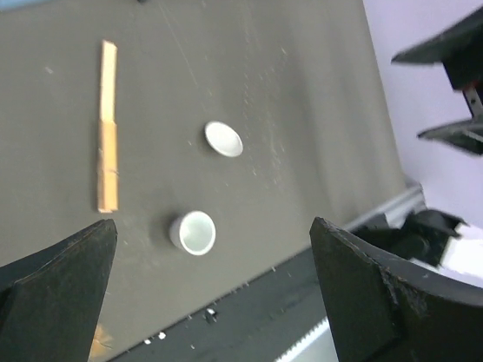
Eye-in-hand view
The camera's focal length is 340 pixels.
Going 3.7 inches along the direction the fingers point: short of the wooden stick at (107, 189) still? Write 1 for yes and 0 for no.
1
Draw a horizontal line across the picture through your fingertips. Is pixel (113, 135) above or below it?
above
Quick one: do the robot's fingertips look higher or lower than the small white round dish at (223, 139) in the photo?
lower
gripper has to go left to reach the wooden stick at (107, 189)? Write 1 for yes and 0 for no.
1
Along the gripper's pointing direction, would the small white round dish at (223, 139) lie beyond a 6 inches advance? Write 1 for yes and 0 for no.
1
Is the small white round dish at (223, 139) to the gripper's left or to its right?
right
